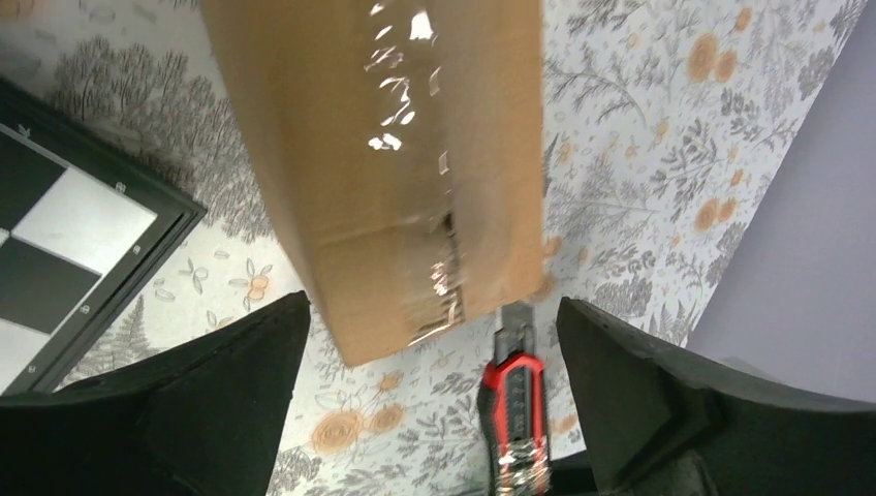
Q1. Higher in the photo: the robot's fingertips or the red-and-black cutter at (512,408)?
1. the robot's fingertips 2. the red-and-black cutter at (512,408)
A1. 1.

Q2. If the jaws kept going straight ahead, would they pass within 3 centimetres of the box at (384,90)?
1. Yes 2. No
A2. 2.

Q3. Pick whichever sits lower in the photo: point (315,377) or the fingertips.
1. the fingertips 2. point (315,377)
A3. 2.

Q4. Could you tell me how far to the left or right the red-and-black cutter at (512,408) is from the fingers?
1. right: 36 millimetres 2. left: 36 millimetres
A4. 1.

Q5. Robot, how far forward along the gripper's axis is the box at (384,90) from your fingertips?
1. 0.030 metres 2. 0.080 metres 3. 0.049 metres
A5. 1.

